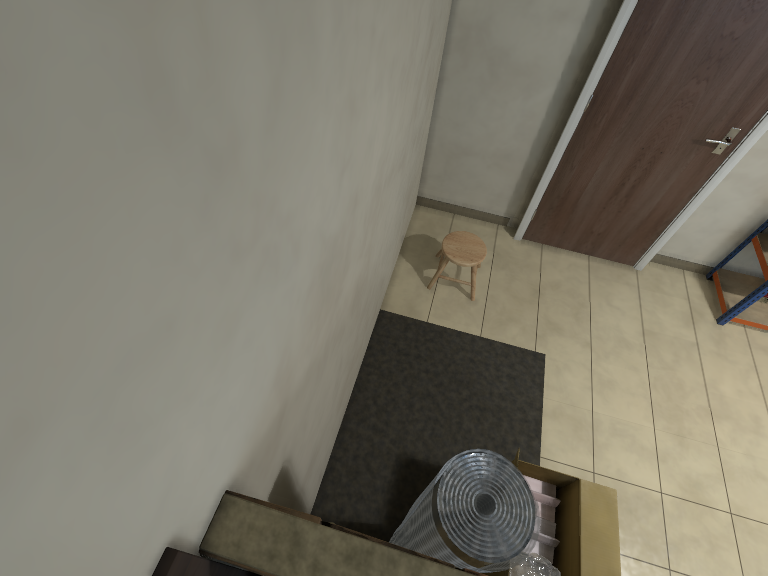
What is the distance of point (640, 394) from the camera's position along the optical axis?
242.1cm

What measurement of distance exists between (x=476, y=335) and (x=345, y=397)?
918 mm

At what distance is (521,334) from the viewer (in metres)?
2.600

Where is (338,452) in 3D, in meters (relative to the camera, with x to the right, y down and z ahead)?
(-0.225, 0.813, 2.113)

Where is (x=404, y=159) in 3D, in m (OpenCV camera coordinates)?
(0.093, -0.582, 1.937)

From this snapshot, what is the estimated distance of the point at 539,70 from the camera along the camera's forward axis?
2.270 metres

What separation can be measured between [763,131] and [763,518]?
1889mm

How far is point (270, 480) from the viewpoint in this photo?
105.7 centimetres

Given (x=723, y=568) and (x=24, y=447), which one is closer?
(x=24, y=447)

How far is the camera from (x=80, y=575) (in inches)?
16.36

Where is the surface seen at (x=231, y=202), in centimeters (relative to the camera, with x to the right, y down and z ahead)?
(-18.3, -10.3, 51.3)

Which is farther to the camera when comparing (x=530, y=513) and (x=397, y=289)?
(x=397, y=289)

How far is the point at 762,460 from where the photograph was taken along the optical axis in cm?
224.7

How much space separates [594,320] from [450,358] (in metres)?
0.996

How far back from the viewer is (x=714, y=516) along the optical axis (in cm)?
206.7

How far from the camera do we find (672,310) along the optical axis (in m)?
2.794

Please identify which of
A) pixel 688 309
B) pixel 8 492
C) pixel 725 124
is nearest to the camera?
pixel 8 492

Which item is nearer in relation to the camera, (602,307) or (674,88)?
(674,88)

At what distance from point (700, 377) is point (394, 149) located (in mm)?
2294

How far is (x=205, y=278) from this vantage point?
0.500 m

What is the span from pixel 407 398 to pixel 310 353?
4.251 feet

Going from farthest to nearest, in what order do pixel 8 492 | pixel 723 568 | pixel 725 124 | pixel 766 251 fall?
pixel 766 251 > pixel 725 124 > pixel 723 568 > pixel 8 492

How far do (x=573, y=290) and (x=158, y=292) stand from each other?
2829 mm
